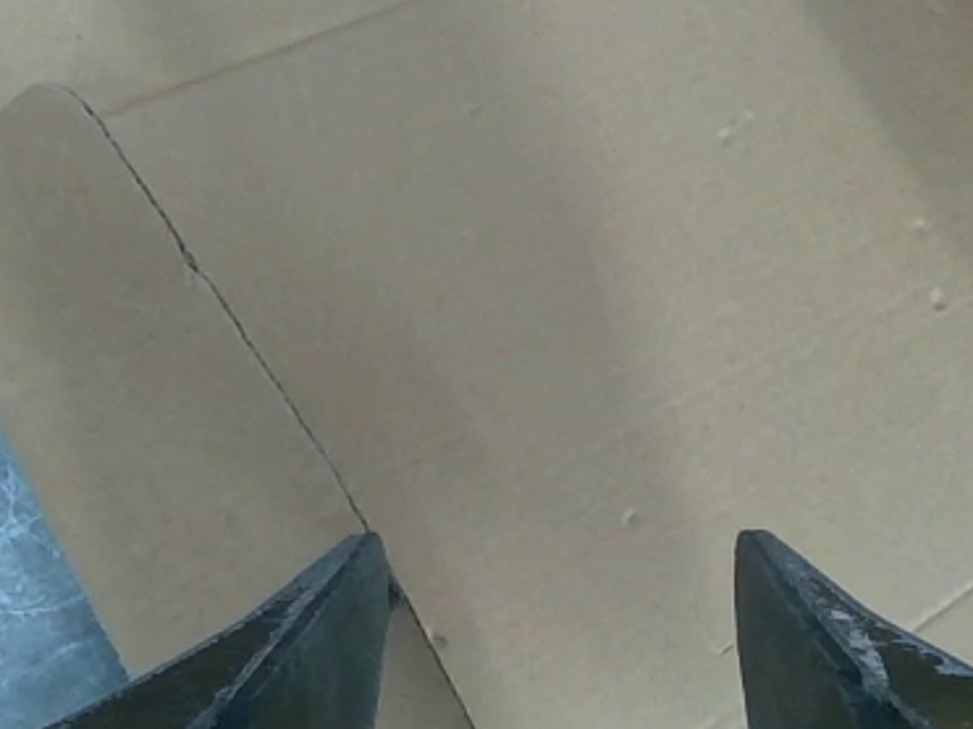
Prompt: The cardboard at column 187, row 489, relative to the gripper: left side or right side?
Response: left

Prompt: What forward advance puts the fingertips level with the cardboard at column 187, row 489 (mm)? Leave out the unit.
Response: 20

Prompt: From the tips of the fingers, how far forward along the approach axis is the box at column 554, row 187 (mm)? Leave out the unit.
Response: 89

